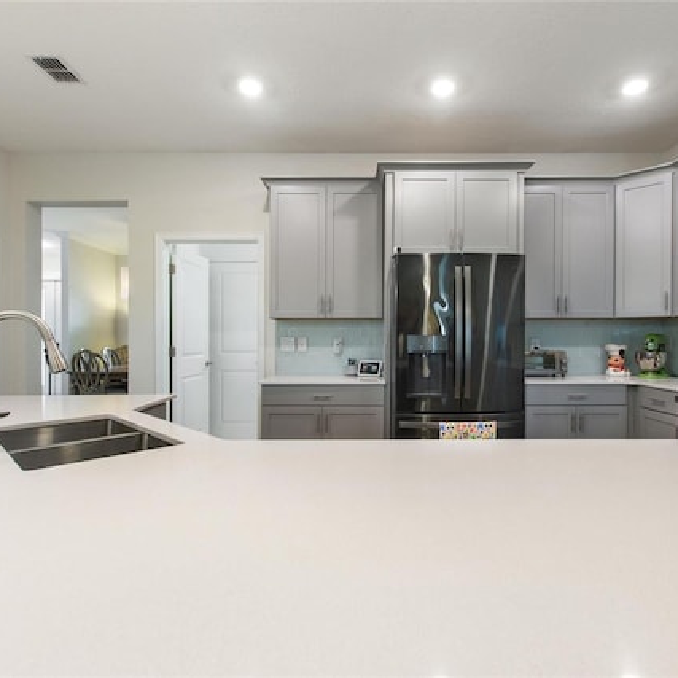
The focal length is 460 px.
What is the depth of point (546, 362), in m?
3.641
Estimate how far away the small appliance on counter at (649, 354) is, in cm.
362.5
